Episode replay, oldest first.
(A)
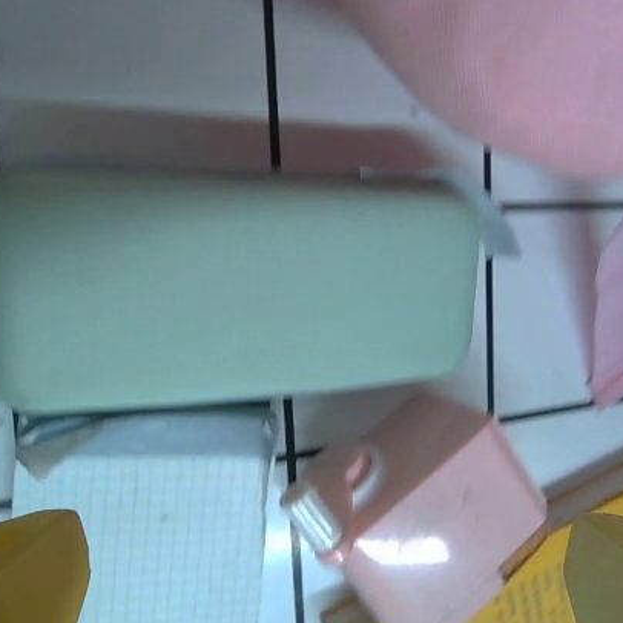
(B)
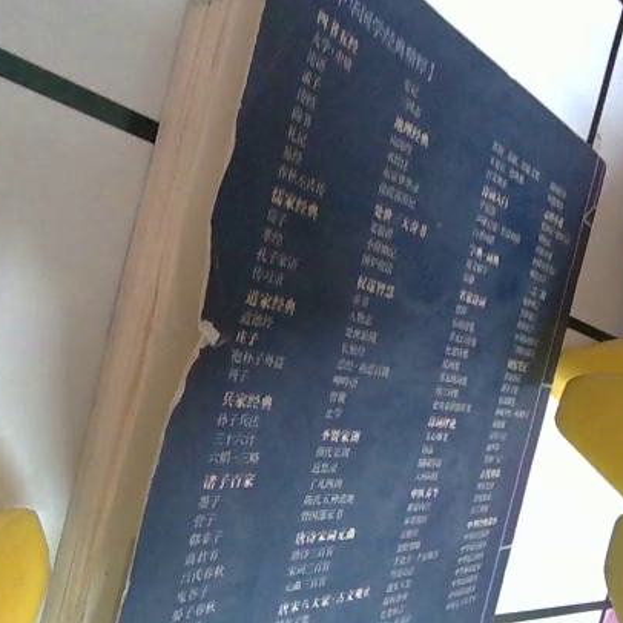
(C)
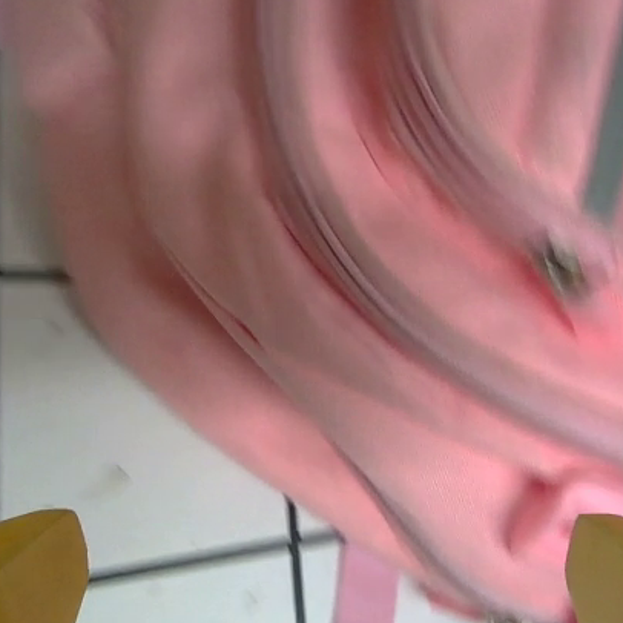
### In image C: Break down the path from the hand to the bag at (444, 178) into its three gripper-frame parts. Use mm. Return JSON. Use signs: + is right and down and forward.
{"right_mm": 27, "down_mm": -40, "forward_mm": 68}

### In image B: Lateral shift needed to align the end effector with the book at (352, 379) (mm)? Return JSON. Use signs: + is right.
{"right_mm": 5}

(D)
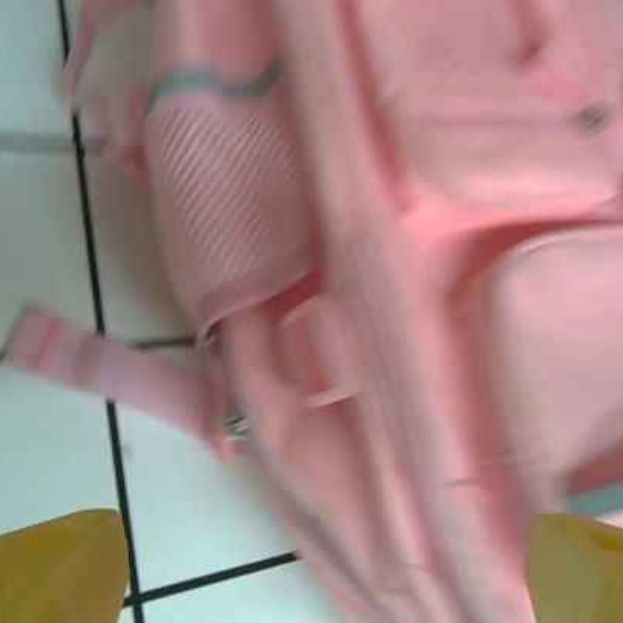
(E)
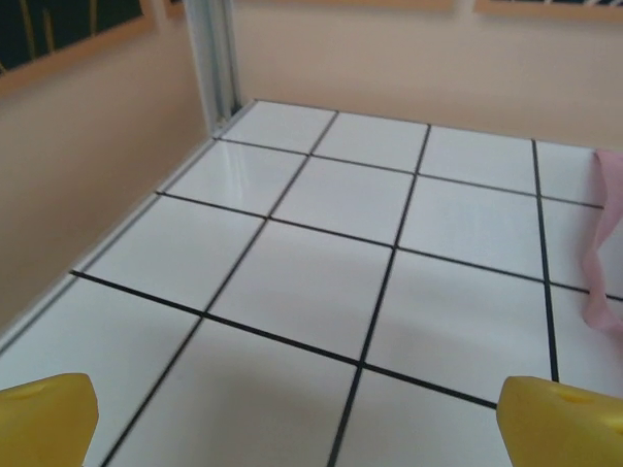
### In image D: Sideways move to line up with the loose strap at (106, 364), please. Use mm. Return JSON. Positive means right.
{"right_mm": -91}

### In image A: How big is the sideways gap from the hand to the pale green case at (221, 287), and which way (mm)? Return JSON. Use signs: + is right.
{"right_mm": -32}

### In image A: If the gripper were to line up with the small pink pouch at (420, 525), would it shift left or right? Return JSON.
{"answer": "right"}

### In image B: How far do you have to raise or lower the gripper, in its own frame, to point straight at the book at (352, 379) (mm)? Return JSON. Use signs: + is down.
{"down_mm": -8}

